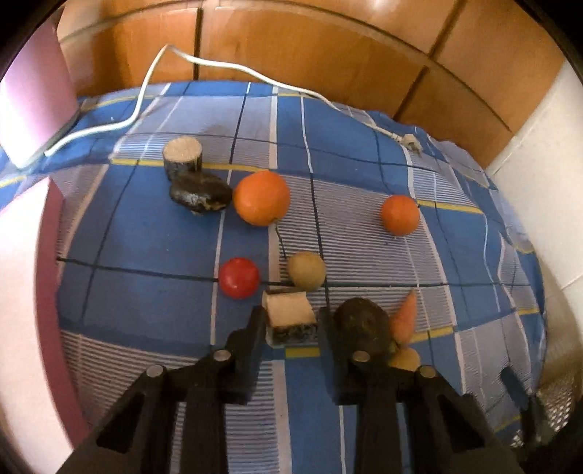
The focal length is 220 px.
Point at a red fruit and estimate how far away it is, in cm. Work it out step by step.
Position in the image: (239, 278)
Opposite edges: (233, 257), (244, 299)
Size in pixels = √((244 − 233)² + (299 − 257)²) = 43 px
Actual size ≈ 2.5 cm
Distance from the camera = focal length × actual size / size in pixels = 220 × 2.5 / 43 = 12.8 cm
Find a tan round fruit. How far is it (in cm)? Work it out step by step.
Position in the image: (307, 271)
Opposite edges: (287, 271), (325, 271)
Size in pixels = 325 − 287 = 38 px
Actual size ≈ 2.5 cm
Distance from the camera = focal length × actual size / size in pixels = 220 × 2.5 / 38 = 14.5 cm
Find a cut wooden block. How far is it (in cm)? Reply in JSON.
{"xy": [290, 321], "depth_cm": 11.3}
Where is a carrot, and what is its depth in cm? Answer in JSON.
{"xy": [405, 321], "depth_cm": 14.0}
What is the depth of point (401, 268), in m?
0.183
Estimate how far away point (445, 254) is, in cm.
20.9
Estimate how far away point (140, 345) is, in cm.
10.6
